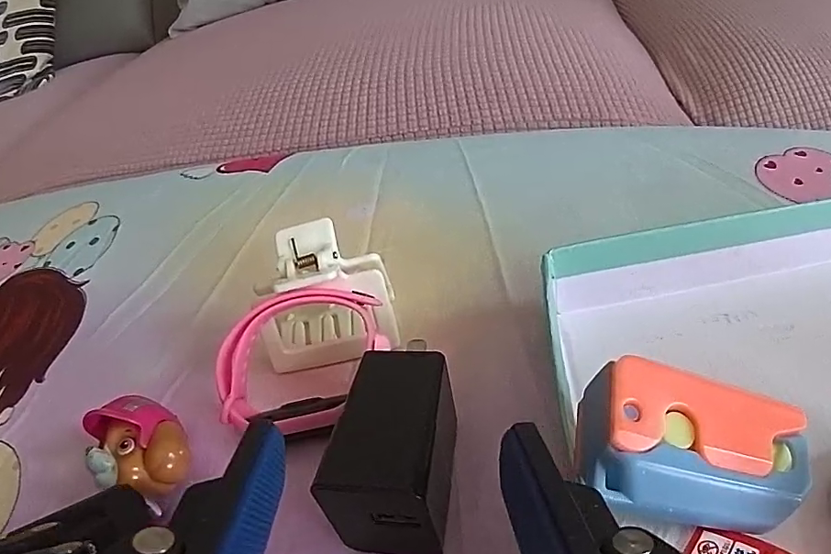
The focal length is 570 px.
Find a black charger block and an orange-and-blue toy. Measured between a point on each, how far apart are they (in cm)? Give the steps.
Black charger block: at (383, 481), depth ≈ 13.5 cm
Orange-and-blue toy: at (684, 448), depth ≈ 11.8 cm
Offset across the image ≈ 7.2 cm
Depth offset = 13.5 − 11.8 = 1.7 cm
Straight-line distance = √(offset across the image² + depth offset²) = √(7.2² + 1.7²) = 7.4 cm
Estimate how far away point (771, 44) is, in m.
0.354
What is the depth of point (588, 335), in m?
0.193
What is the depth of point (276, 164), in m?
0.352
